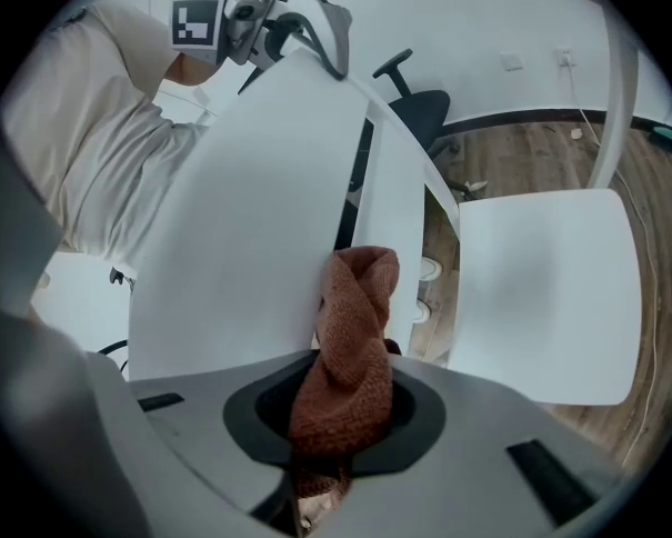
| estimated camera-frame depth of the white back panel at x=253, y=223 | 3.5 in |
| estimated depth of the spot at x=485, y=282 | 10.4 in |
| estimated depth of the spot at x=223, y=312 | 3.2 in |
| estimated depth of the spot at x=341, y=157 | 4.7 in |
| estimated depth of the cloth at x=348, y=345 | 3.6 in |
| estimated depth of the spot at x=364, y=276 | 4.6 in |
